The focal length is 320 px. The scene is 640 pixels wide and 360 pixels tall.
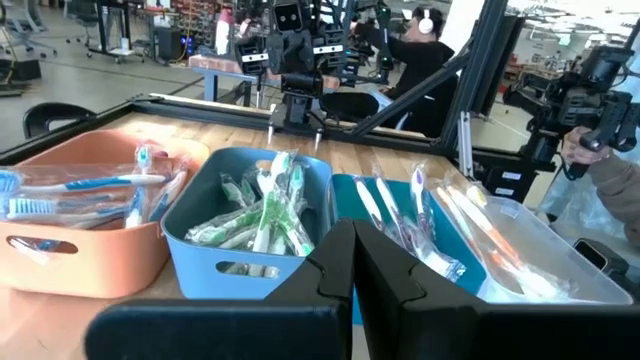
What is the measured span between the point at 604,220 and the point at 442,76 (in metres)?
2.010

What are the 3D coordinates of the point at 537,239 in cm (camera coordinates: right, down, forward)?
(25.9, 6.8, 38.6)

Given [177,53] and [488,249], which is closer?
[488,249]

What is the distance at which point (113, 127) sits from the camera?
630mm

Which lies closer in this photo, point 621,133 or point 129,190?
point 129,190

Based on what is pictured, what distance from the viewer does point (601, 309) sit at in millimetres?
36

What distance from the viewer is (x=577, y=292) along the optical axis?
0.315m

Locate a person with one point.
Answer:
(420, 50)

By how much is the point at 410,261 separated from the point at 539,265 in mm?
377

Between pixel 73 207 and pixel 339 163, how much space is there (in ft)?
1.484

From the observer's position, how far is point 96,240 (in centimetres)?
23.3

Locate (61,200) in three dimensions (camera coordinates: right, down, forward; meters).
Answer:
(-0.219, 0.014, 0.270)

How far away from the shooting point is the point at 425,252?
0.929 ft

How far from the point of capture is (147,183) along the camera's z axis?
359mm

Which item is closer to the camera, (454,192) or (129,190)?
(129,190)

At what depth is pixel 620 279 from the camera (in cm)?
36.2

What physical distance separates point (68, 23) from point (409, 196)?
603.8 centimetres

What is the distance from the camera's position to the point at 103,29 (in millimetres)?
4616
